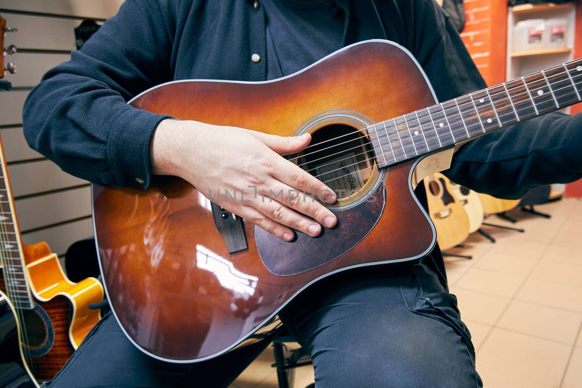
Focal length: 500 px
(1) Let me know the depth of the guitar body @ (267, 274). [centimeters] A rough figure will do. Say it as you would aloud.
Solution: sixty-three centimetres
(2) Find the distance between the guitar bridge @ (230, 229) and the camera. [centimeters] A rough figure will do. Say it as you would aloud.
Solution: sixty-five centimetres
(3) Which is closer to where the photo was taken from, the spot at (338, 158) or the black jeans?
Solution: the black jeans
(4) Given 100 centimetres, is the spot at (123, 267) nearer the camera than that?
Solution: yes
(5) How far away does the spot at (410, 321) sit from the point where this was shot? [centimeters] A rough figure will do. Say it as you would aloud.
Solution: fifty-nine centimetres
